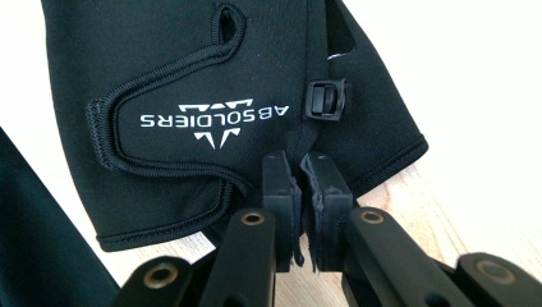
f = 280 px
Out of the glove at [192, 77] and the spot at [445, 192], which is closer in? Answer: glove at [192, 77]
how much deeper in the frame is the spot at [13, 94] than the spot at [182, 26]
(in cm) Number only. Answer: 4.3
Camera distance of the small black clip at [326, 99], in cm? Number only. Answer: 8.8
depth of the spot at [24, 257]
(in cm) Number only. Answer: 14.6
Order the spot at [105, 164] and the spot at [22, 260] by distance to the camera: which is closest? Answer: spot at [105, 164]
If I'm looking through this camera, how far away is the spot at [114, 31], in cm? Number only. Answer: 8.9
